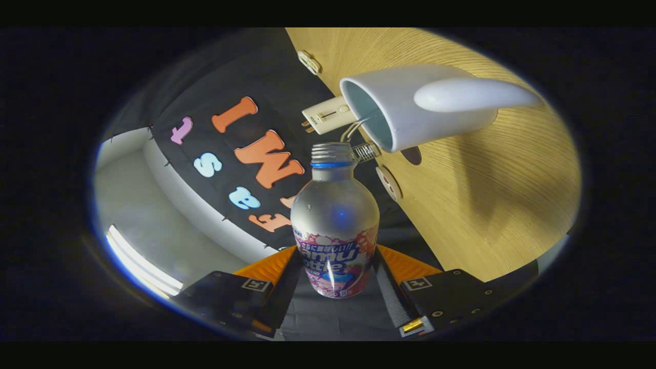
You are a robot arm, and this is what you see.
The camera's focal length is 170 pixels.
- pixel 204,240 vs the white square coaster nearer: White square coaster not visible.
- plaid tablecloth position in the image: No plaid tablecloth in view.
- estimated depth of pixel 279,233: 140.6 centimetres.
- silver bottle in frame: True.
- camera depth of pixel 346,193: 10.4 centimetres.
